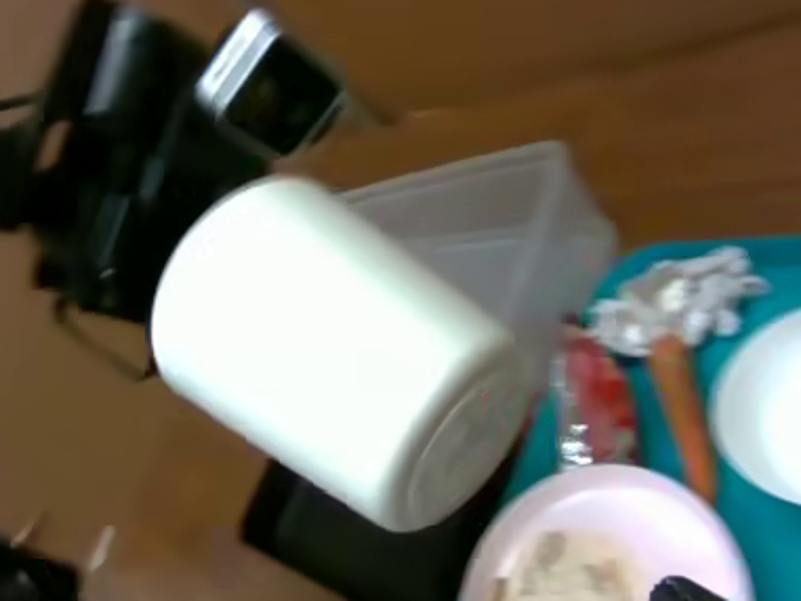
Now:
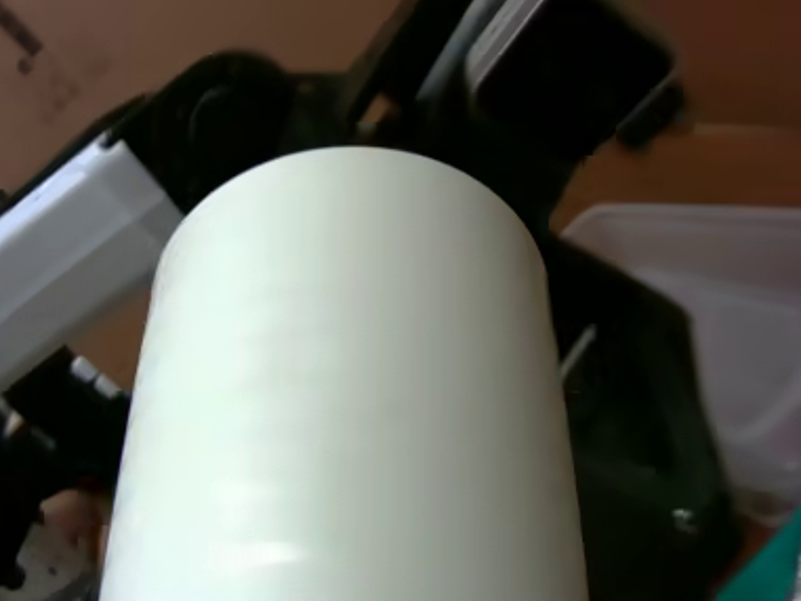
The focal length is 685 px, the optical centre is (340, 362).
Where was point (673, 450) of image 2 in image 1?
moved
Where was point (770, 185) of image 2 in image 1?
[469, 147]
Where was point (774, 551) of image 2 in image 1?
[538, 436]
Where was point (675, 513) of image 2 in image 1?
moved
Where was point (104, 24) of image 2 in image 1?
out of view
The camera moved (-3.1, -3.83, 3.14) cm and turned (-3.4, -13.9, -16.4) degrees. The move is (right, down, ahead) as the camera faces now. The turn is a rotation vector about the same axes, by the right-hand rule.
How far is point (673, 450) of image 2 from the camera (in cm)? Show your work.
Match in image 1: it moved, so can't triangulate
Depth ~ 17.7 cm
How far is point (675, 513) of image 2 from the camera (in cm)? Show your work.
Match in image 1: it moved, so can't triangulate
Depth ~ 17.0 cm
